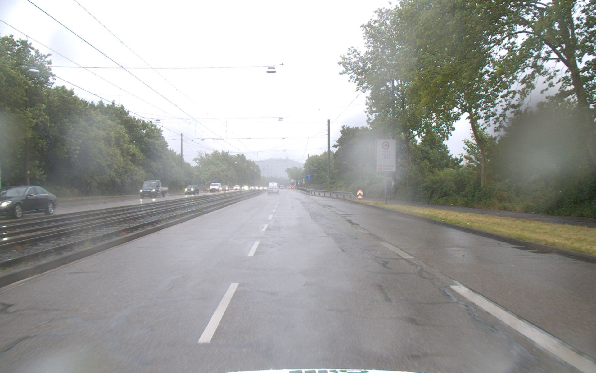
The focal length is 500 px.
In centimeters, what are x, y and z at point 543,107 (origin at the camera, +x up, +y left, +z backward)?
(833, -2769, -5764)

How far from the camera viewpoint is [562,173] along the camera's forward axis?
26.2 meters

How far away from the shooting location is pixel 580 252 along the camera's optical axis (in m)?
11.7

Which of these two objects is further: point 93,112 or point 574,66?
point 93,112

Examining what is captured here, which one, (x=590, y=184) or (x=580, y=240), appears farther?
(x=590, y=184)

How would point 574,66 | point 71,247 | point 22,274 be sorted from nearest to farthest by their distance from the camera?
point 22,274
point 71,247
point 574,66

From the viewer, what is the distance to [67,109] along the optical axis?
5146 centimetres

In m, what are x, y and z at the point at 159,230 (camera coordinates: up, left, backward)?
(-1.46, 4.71, -16.43)

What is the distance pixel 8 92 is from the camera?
1665 inches

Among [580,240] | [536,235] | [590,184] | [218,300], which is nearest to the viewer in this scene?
[218,300]

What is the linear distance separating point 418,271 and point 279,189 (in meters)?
67.1

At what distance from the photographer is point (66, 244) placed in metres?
13.8

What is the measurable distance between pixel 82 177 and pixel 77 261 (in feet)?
176

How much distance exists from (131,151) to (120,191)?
5776 millimetres

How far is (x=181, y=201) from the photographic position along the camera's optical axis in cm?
4528

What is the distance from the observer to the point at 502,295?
7247mm

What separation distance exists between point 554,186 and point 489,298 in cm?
2232

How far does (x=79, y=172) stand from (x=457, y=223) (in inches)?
1983

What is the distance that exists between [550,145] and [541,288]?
69.2 ft

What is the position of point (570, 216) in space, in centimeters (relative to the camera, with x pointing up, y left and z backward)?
(-146, -1233, -2307)

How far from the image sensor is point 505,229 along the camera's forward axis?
16.4 metres

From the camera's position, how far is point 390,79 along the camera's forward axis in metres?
44.1

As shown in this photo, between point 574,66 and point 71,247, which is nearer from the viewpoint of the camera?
point 71,247
